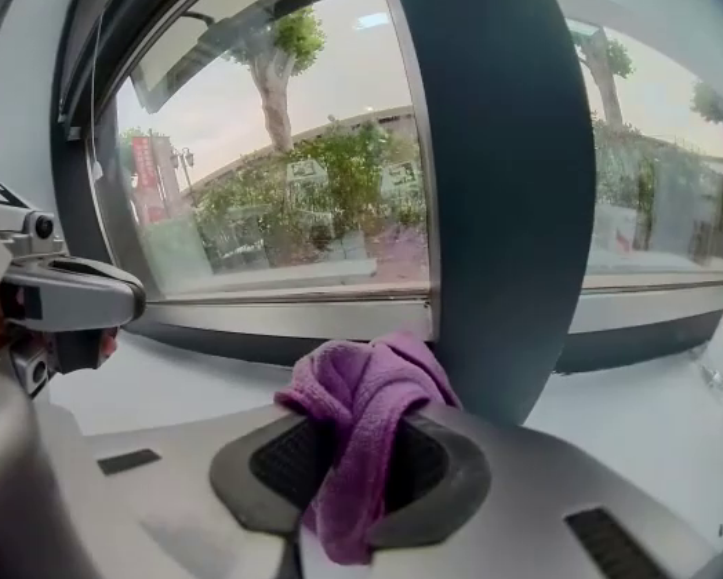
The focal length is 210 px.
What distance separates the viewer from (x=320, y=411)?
7.8cm

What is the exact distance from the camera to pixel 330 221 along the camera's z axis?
0.799 ft

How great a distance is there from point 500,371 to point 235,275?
1.247ft

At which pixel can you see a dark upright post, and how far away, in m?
(511, 164), 0.068 m

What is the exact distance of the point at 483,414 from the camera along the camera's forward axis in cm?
13.2

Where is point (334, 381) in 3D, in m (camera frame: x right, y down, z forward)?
(-0.012, 0.043, 0.092)

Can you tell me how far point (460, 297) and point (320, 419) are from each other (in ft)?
0.282

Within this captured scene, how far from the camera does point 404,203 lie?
8.29 inches

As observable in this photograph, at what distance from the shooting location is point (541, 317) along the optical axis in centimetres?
9.1

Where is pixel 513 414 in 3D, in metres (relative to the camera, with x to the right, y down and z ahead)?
(0.118, 0.096, 0.126)

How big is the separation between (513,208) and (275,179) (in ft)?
0.877

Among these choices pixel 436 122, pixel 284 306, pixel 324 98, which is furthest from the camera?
pixel 284 306

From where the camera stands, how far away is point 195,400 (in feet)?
0.645

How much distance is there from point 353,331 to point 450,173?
157 mm

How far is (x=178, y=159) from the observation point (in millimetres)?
274

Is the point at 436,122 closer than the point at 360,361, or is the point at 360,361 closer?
the point at 436,122

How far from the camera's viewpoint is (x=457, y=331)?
0.355 ft

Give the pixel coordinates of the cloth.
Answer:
(369, 390)

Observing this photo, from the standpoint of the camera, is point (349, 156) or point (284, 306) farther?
point (284, 306)
